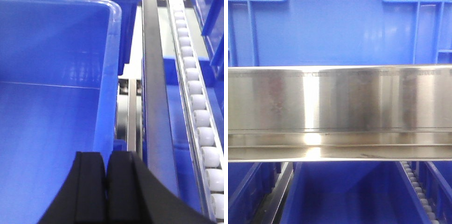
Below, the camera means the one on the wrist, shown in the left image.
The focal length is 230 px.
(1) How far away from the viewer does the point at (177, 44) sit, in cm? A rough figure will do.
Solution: 55 cm
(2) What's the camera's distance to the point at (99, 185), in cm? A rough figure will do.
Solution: 9 cm
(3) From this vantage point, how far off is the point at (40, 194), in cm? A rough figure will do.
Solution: 30 cm
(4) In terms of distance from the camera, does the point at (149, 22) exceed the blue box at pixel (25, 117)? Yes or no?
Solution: Yes
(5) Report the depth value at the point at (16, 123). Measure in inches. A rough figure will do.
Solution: 14 in
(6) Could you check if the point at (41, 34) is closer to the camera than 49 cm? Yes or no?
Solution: Yes
